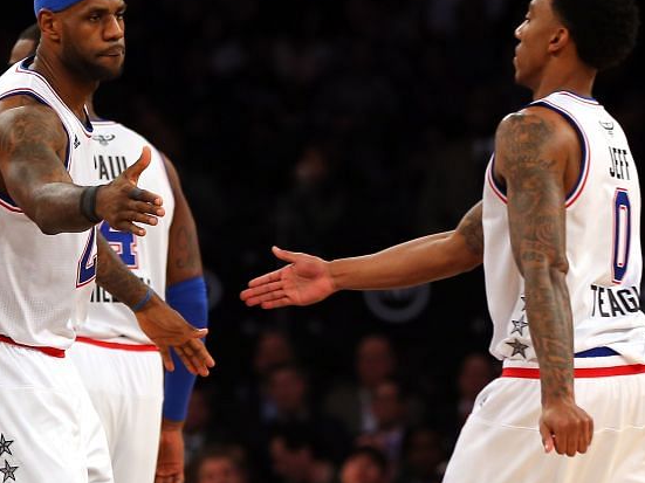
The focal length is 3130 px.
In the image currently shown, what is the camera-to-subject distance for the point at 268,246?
21.8m

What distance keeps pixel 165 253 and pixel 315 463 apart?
6.45 meters

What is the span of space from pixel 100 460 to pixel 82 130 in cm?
110

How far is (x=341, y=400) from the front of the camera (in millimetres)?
20994

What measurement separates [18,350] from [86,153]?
3.21 ft

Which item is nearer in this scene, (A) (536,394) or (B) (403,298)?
(A) (536,394)

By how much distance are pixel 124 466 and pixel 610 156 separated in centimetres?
343

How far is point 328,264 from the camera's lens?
36.0 feet

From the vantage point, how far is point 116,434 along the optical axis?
12.6 metres

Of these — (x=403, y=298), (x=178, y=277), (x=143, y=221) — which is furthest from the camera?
(x=403, y=298)

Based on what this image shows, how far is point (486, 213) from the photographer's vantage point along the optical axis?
33.2ft

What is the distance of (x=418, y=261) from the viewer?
36.2 feet

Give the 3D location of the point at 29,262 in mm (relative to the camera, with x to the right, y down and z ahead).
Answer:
(-924, 67, 9876)

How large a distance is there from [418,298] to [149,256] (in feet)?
27.7

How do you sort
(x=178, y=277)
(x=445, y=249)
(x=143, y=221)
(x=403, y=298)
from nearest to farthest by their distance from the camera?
1. (x=143, y=221)
2. (x=445, y=249)
3. (x=178, y=277)
4. (x=403, y=298)

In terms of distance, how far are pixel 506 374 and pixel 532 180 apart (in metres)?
0.78

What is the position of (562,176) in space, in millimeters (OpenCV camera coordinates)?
(735, -201, 9591)

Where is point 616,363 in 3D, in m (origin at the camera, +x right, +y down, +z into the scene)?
(0.91, 0.38, 9.67)

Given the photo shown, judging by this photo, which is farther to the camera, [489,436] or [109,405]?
[109,405]

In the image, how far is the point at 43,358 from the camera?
9910mm

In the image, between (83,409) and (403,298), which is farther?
(403,298)

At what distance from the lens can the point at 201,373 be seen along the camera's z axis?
11125mm

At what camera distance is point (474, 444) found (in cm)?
973
